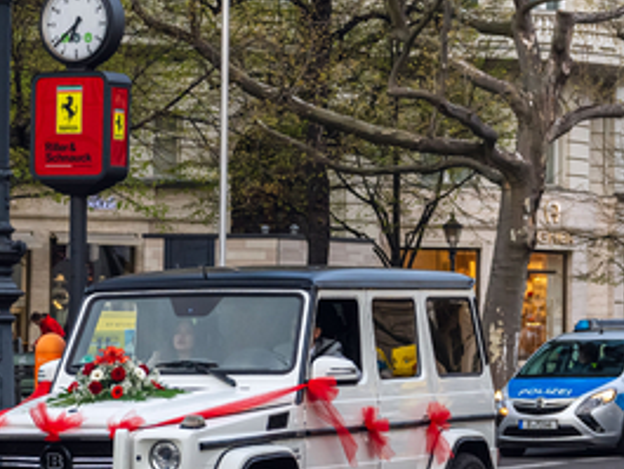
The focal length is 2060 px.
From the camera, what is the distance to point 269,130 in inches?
1235

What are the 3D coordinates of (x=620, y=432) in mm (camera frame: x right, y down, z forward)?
(4130, 2648, 27811)

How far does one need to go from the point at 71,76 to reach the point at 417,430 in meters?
7.57

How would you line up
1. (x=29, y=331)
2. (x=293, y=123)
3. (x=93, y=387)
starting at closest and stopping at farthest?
1. (x=93, y=387)
2. (x=293, y=123)
3. (x=29, y=331)

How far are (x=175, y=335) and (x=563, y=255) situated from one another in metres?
44.7

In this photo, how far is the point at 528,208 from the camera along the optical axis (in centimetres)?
3224

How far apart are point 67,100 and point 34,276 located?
34.3 metres

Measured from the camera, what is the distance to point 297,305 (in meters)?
12.3

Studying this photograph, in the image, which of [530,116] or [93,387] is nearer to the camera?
[93,387]

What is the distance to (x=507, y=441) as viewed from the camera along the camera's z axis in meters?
28.4

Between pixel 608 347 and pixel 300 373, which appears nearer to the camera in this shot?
pixel 300 373

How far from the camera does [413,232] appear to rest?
4494cm

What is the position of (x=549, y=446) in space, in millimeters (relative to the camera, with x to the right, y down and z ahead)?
(3455, 3080, 30163)

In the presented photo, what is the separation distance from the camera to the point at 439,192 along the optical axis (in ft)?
147

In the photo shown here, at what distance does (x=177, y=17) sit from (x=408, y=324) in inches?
930

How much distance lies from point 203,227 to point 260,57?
17.5 meters

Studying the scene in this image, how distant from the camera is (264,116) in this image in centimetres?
3305

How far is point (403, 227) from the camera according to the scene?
49.9 meters

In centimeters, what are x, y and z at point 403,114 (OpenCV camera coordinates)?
(176, -230, 3952)

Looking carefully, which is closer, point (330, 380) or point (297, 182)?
point (330, 380)

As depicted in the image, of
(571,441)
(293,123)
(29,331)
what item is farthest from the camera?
(29,331)

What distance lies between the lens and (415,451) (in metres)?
13.1

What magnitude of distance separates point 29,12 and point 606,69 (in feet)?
86.0
